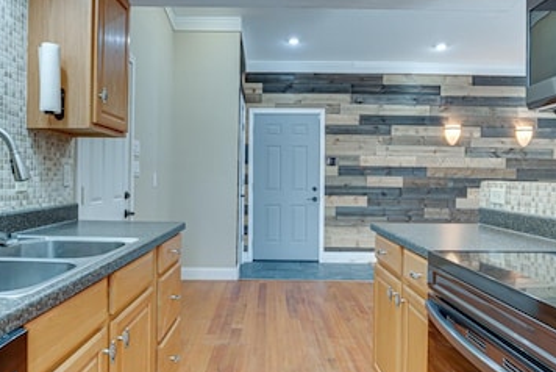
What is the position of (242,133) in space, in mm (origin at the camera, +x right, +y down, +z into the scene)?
(-424, -628, 5320)

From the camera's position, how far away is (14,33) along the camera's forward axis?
1.92m

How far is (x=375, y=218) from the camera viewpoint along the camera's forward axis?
593cm

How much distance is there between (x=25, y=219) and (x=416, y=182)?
4951 mm

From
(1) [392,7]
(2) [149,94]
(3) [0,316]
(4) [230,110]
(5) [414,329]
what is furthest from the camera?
(4) [230,110]

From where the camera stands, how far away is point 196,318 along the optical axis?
3529mm

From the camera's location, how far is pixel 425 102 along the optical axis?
233 inches

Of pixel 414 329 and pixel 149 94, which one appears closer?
pixel 414 329

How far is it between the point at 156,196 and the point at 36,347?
129 inches

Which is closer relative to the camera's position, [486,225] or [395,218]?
[486,225]

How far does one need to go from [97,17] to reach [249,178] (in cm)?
394

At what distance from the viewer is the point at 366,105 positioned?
588 centimetres

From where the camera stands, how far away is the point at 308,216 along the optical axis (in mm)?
5949

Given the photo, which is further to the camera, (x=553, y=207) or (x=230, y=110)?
(x=230, y=110)

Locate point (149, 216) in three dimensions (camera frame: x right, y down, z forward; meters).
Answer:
(-1.13, 0.26, 3.87)

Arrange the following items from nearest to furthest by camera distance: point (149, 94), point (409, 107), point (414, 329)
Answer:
point (414, 329), point (149, 94), point (409, 107)

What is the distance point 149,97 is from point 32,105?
5.82ft

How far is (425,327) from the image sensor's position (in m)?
1.65

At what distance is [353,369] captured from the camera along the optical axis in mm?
2674

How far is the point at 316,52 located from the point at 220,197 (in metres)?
2.12

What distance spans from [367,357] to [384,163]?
3.46 meters

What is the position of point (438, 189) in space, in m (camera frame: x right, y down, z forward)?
(2.09, 0.05, 5.93)

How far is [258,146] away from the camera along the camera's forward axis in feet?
19.4
